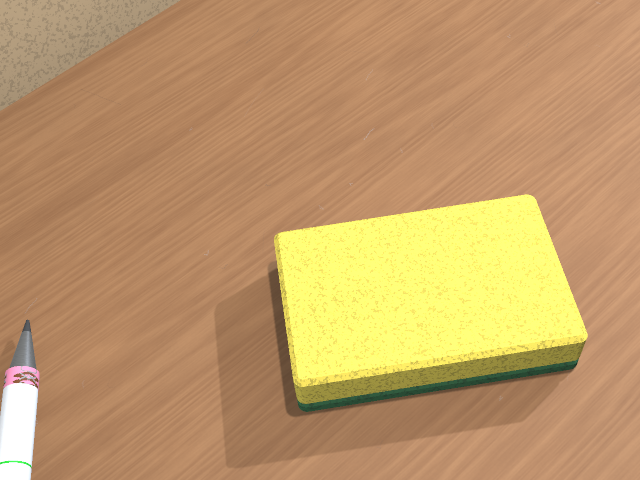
(1) Of the sponge at pixel (x=425, y=303) and the spot at pixel (x=183, y=194), which sits deeper in the scene?
A. the sponge at pixel (x=425, y=303)
B. the spot at pixel (x=183, y=194)
Solution: B
(2) Quick sanity check: the spot at pixel (x=397, y=288) more than 0.5 meters out from the camera?
A. No
B. Yes
Solution: A
(3) Tell me the distance between the spot at pixel (x=183, y=194) and the sponge at pixel (x=425, y=303).
A. 0.133 meters
B. 0.067 meters
Solution: A
(4) How much more remote from the camera is the spot at pixel (x=401, y=10) than the spot at pixel (x=525, y=256)?
A. 0.058 meters
B. 0.194 meters
C. 0.086 meters
D. 0.129 meters
Solution: D
